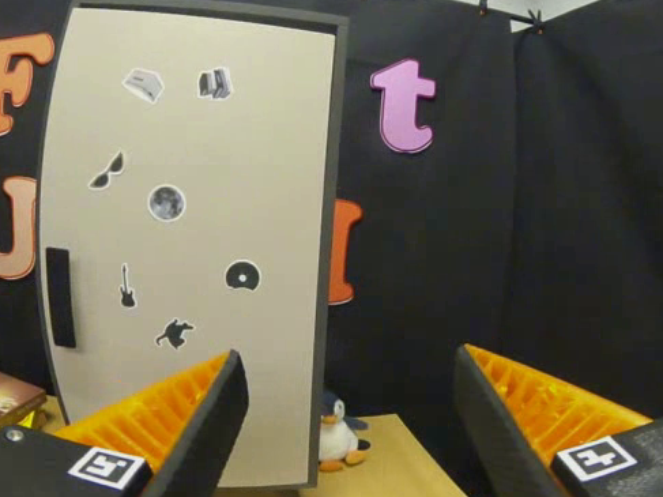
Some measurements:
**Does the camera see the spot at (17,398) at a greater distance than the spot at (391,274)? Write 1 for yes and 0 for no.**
0

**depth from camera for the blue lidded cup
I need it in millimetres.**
Blue lidded cup not visible

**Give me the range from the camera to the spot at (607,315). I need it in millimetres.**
899

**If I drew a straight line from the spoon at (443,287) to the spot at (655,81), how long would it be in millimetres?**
Not in frame

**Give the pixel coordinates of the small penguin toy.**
(335,433)

